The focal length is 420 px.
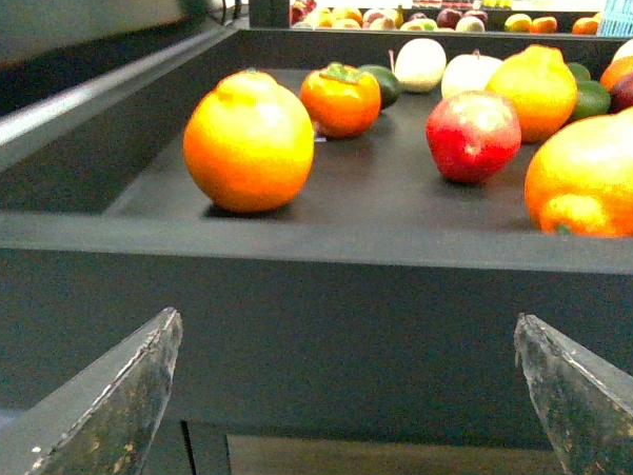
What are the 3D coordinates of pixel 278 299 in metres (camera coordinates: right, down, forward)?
(-0.014, 0.023, 0.156)

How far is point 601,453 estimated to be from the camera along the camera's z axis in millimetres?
75

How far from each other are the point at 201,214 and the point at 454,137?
0.652 feet

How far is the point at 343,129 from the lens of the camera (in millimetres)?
438

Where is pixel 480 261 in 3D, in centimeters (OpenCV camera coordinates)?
(5.6, 0.8, 14.4)

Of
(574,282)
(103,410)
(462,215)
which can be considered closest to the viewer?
(103,410)

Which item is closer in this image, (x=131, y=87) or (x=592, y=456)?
(x=592, y=456)

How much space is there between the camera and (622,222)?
0.691 ft

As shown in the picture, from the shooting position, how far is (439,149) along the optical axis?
1.112ft

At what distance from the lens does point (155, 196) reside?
0.304 m

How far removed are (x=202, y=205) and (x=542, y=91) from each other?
34.0 cm

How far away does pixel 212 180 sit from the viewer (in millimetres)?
265

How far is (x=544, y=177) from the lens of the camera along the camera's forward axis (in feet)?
0.776

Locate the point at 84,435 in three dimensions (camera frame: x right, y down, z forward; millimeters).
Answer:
(-36, 31, 64)

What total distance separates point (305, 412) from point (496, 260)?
0.101 metres

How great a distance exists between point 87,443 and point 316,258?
94mm

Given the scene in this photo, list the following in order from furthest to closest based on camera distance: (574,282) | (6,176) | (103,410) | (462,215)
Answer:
1. (462,215)
2. (6,176)
3. (574,282)
4. (103,410)

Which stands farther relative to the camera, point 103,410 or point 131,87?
point 131,87

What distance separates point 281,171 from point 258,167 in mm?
15

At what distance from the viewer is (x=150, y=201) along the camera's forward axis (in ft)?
0.976

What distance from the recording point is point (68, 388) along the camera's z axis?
70 mm

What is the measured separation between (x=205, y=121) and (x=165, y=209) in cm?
7.0
